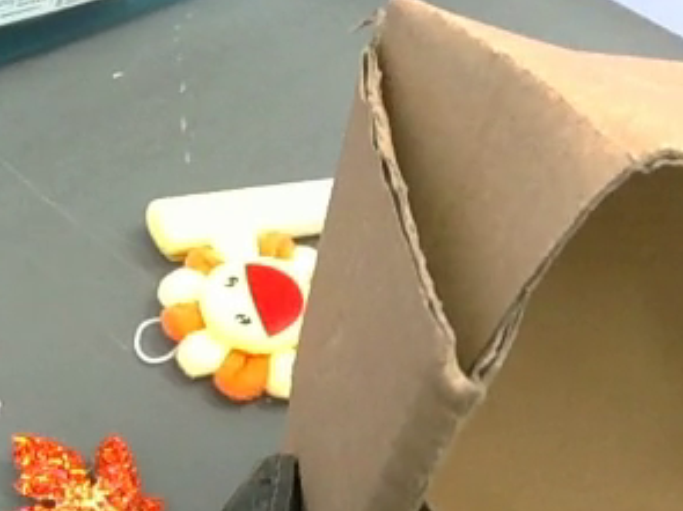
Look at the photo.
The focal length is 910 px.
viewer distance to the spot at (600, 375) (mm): 169
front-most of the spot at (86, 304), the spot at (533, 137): spot at (533, 137)
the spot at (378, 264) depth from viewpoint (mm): 96
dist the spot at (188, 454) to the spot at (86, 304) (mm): 69
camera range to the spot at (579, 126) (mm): 78
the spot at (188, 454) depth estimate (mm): 275
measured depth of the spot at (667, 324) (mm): 165
